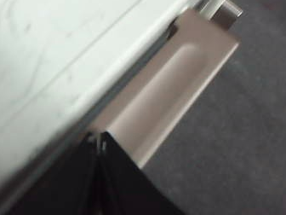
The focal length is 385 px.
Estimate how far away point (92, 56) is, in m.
0.133
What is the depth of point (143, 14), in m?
0.146
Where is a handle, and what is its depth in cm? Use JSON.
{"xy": [177, 86], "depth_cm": 14.7}
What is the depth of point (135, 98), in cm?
14.2
